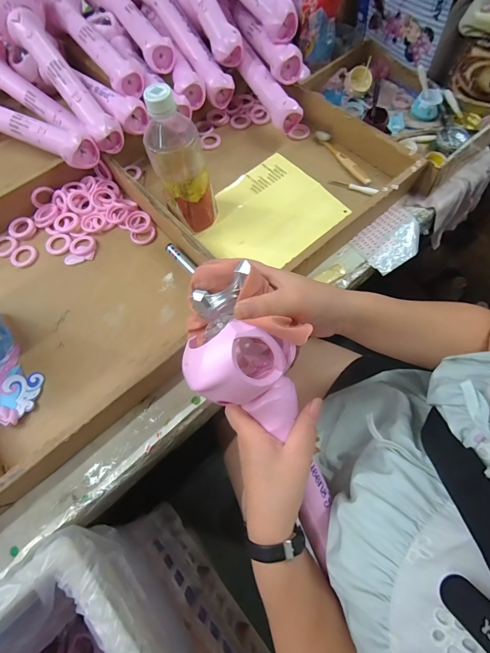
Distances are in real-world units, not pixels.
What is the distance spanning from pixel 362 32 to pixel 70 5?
1.715ft

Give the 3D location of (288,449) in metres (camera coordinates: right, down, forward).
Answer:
(0.037, 0.103, 0.268)

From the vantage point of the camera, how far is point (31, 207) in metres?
0.501

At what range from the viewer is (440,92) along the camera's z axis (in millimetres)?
542

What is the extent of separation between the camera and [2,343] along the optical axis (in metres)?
0.399

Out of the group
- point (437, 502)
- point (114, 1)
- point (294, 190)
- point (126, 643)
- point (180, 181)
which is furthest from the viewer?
point (114, 1)

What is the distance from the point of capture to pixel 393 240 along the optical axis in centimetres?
47.1

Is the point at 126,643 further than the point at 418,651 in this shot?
Yes

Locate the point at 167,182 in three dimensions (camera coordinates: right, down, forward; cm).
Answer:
(-9.7, -18.2, 40.0)

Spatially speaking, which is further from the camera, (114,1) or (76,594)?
(114,1)

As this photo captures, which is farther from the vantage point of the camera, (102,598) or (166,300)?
(166,300)

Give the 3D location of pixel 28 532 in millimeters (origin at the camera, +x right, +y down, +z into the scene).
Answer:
(-232, 221, 341)

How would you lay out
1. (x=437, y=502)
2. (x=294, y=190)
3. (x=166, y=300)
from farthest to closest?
1. (x=294, y=190)
2. (x=166, y=300)
3. (x=437, y=502)

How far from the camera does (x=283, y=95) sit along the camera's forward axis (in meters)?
0.498

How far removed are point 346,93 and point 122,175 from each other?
419 millimetres

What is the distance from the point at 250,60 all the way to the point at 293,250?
1.091 ft

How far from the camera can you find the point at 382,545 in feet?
0.740

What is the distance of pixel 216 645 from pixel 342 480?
34.5 cm

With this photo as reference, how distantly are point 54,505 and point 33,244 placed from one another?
14.30 inches

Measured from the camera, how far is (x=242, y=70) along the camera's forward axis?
53.1 centimetres

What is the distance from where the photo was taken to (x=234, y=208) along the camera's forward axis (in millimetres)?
495

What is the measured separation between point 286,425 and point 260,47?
0.609 m

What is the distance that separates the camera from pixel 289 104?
19.42 inches
